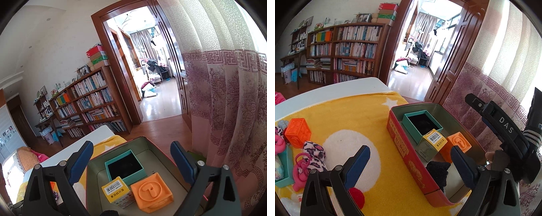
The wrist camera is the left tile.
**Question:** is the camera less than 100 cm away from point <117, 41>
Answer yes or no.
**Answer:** No.

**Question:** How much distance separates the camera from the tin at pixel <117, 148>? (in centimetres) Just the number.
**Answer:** 26.4

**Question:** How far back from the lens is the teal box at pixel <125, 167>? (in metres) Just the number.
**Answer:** 0.224

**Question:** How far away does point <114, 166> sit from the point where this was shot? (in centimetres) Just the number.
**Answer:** 23.6

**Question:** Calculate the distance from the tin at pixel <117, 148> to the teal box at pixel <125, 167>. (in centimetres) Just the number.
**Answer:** 6.1

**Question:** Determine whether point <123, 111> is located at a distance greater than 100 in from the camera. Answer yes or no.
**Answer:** No.

